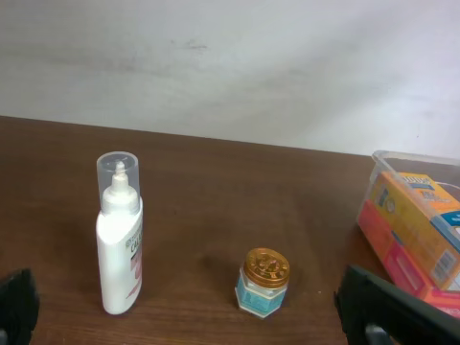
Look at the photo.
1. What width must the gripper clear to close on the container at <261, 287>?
0.041 m.
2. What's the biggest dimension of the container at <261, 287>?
0.059 m.
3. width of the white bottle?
0.034 m.
